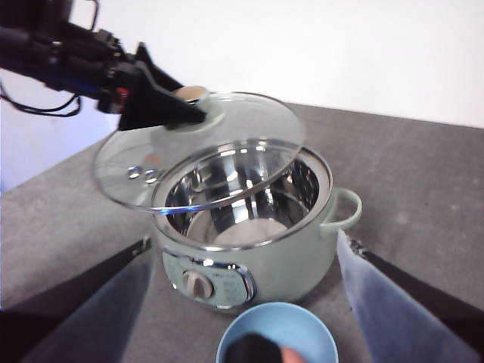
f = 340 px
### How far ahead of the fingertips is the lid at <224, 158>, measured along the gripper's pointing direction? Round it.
About 13 inches.

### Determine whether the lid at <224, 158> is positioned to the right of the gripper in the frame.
No.

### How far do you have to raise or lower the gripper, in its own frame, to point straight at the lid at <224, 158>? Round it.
Down 3 inches.

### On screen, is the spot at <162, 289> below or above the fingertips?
Below.

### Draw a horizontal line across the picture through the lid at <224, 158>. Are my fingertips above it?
No.

